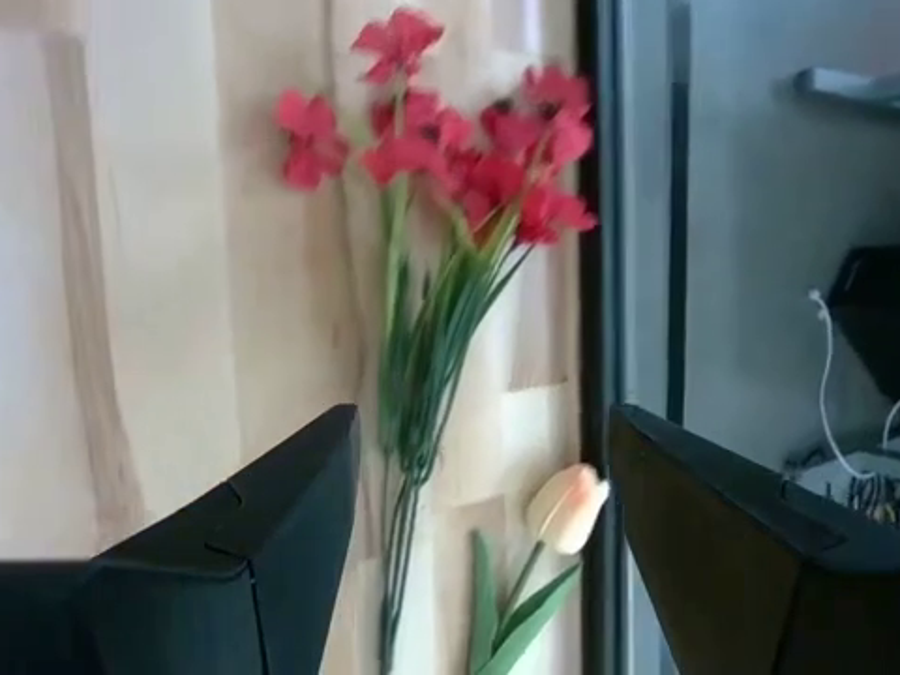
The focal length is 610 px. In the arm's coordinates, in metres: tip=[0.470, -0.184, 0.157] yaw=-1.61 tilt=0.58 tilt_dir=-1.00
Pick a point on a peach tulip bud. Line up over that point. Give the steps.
Peach tulip bud: pixel (567, 507)
Going straight down, the gripper lands at: (278, 364)
Gap right in the picture ≈ 0.139 m
Gap up in the picture ≈ -0.077 m
Picture right, in the arm's axes = (cos(yaw), sin(yaw)) = (cos(-1.61), sin(-1.61)) = (-0.039, -0.999)
Picture up, in the arm's axes = (-sin(yaw), cos(yaw)) = (0.999, -0.039)
Move = gap right × picture right + gap up × picture up = 0.139 × (-0.039, -0.999) + (-0.077) × (0.999, -0.039) = (-0.082, -0.136) m
Target = tip + move = (0.470, -0.184) + (-0.082, -0.136) = (0.388, -0.320) m
Distance to move = √((-0.082)² + (-0.136)²) = 0.159 m
Lined up before moving (within 0.02 m)? 0.159 ≥ 0.02, so no
